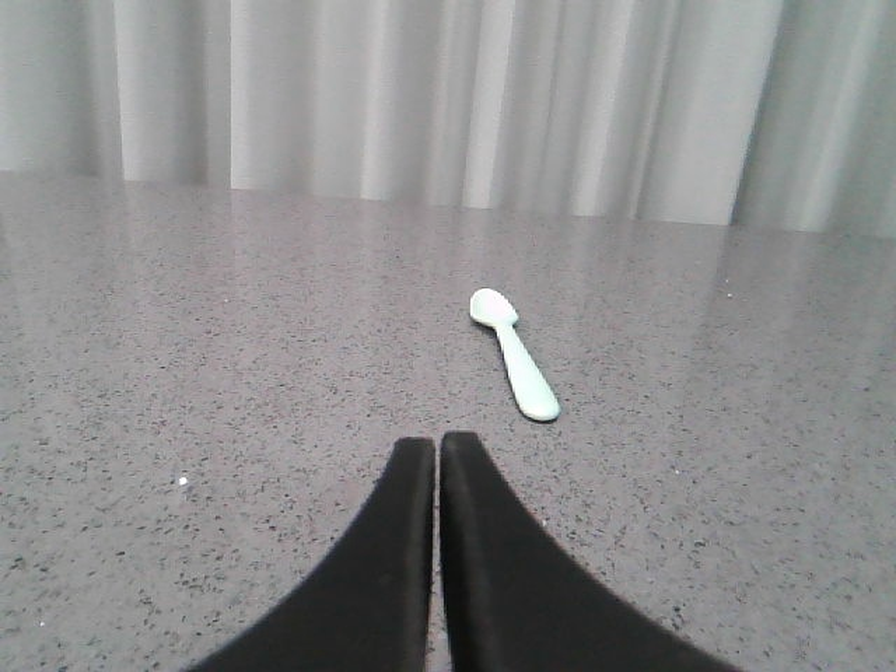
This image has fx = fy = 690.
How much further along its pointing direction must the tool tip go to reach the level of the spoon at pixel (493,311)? Looks like 0.337 metres.
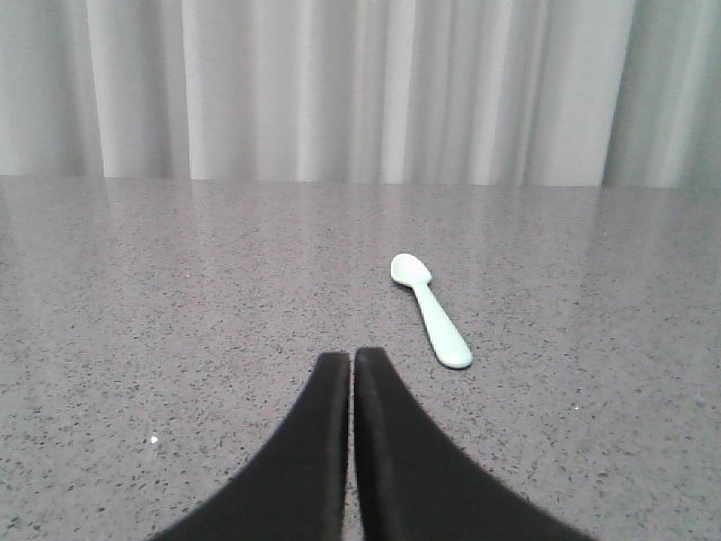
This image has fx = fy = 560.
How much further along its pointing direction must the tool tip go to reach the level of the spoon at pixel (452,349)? Looks like 0.202 metres.
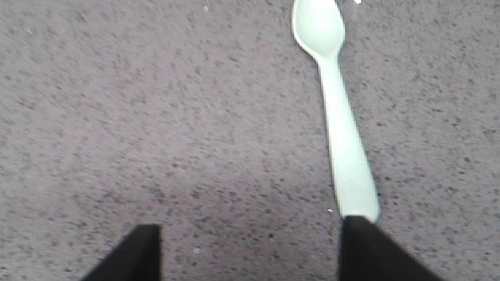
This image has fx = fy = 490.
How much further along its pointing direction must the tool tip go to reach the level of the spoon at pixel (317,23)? Looks like 0.221 metres.
